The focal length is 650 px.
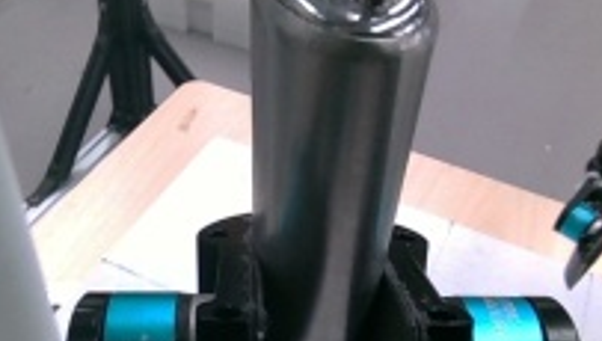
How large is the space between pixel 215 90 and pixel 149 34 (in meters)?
0.770

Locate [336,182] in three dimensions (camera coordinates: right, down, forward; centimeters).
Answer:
(0.4, 0.2, 7.8)

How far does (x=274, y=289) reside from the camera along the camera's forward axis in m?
0.091

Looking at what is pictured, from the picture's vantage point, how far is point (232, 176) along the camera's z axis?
2.082 feet

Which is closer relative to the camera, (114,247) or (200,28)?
(114,247)

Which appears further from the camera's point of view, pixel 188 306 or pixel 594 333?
pixel 594 333

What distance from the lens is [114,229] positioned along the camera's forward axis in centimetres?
57.3

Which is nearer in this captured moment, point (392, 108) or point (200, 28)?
point (392, 108)

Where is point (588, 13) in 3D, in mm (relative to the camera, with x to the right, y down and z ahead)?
(969, -525, 2345)

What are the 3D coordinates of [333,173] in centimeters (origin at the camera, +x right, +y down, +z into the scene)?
(0.4, 0.1, 7.7)

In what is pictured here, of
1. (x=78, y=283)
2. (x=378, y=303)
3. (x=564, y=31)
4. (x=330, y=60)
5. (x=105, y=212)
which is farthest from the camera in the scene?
(x=564, y=31)

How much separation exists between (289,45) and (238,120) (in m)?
0.653

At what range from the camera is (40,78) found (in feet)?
5.850

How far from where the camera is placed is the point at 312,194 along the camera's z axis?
79 millimetres

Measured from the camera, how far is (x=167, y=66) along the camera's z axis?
147.5cm

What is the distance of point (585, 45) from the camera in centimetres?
217.6

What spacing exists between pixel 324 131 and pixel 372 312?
0.113 feet

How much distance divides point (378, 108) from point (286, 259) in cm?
2.6

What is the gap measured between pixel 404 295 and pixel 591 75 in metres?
2.160

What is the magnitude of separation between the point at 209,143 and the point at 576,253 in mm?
440

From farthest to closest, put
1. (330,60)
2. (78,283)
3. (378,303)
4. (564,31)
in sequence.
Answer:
(564,31)
(78,283)
(378,303)
(330,60)

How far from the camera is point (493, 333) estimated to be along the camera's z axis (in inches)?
3.22

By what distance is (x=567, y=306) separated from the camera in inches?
21.88
